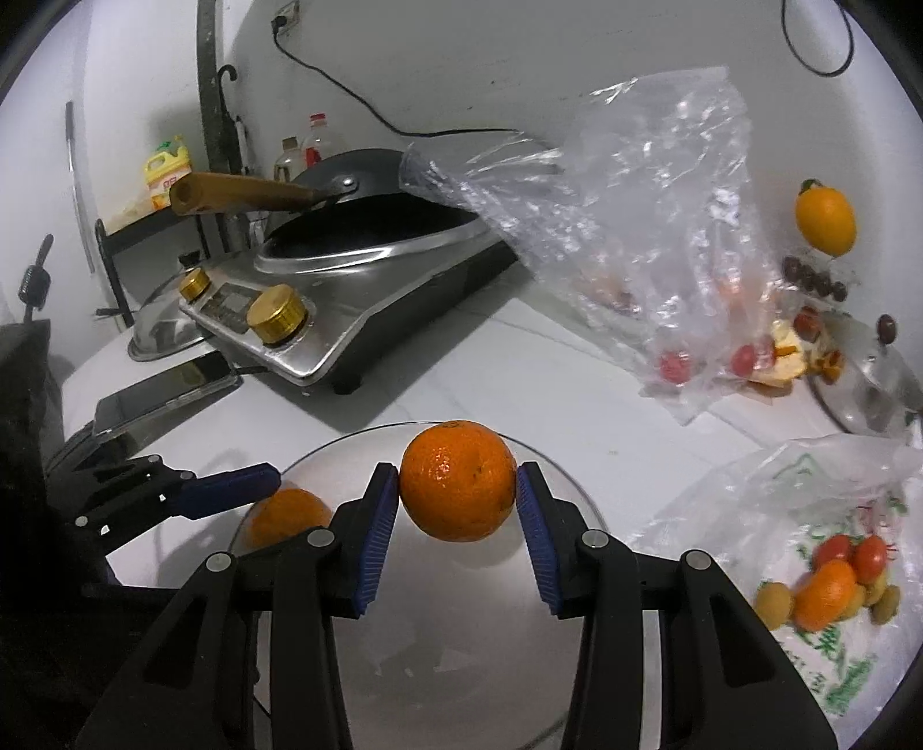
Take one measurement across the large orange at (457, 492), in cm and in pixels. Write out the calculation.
Physical span: about 4.4 cm
Opposite edges: (457, 420), (457, 541)
Span in the image = 541 - 420 = 121 px
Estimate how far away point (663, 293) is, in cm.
23.2
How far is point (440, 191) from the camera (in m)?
0.342
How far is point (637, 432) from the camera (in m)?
0.221
